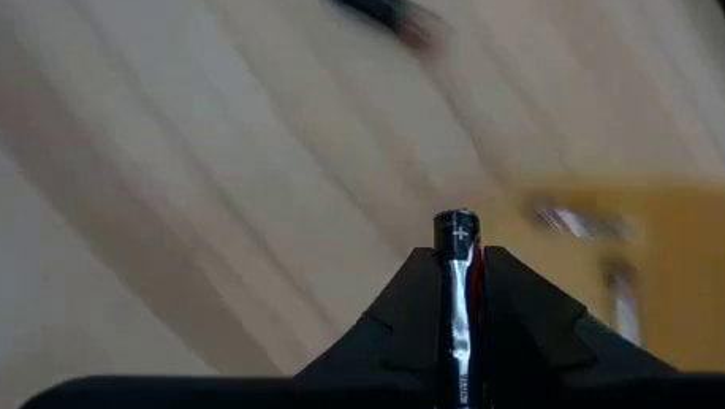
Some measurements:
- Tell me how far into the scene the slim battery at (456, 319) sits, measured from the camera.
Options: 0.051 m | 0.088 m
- 0.088 m
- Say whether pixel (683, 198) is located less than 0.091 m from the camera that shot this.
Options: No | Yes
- No
